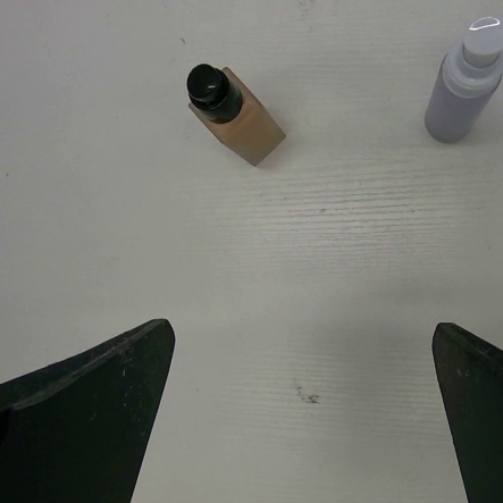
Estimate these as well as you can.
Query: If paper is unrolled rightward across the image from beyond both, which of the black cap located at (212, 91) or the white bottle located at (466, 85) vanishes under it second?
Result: the white bottle
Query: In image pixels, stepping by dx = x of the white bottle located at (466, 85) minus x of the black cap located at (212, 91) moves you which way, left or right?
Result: right
